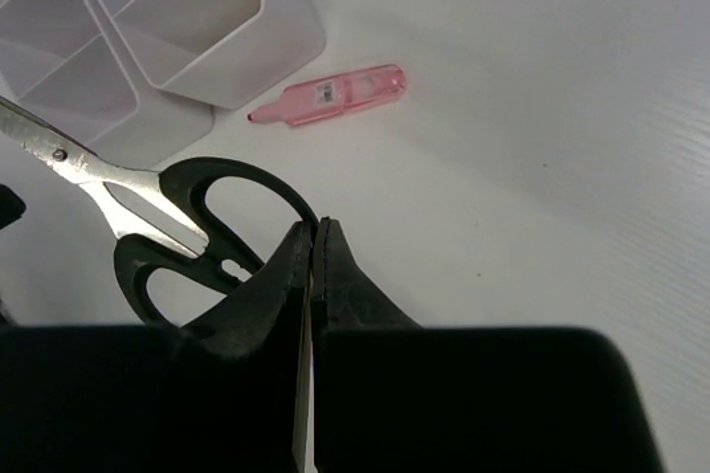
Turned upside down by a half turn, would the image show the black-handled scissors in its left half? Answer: No.
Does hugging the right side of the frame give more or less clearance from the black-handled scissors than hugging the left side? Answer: More.
